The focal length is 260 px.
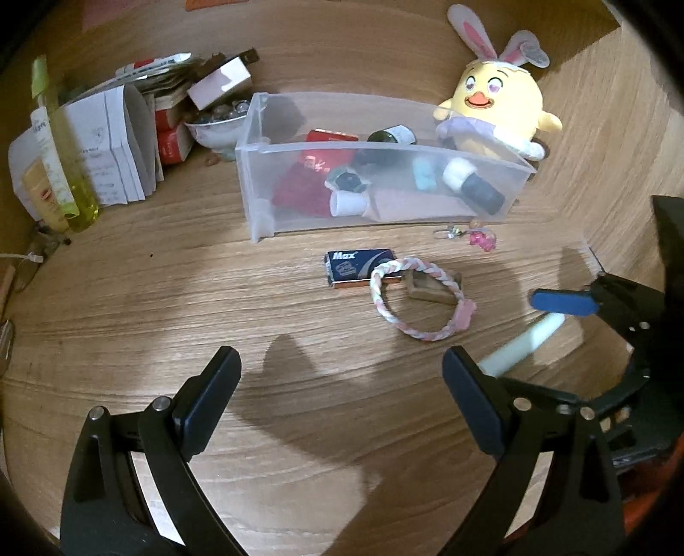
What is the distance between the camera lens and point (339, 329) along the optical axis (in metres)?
0.154

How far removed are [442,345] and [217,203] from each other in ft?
0.732

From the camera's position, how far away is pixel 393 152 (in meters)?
0.158

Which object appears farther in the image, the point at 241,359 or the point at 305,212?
the point at 305,212

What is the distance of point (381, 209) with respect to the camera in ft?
0.664

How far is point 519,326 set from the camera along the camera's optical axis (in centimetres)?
16.5

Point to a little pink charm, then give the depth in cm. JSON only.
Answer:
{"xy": [481, 238], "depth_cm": 21.6}

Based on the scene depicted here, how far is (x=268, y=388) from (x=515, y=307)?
7.39 inches

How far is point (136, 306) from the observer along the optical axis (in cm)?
14.5

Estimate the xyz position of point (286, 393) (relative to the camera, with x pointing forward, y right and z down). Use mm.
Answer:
(127, -29, 62)

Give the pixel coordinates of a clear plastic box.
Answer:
(261, 188)

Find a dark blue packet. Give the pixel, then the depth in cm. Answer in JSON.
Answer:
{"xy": [357, 267], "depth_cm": 17.7}

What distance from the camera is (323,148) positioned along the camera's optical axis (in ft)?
0.473

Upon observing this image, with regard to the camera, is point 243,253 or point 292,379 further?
point 243,253

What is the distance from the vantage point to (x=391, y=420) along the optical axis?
122 mm

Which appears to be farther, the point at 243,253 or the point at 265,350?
the point at 243,253

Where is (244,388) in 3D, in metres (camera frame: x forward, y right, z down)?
(0.125, -0.052, 0.060)

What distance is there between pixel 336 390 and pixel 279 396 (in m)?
0.030

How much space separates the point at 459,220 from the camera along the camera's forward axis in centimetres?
23.3

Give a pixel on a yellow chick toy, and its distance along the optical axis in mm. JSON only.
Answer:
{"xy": [500, 116], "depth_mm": 255}

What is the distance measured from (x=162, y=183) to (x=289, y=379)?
269 millimetres
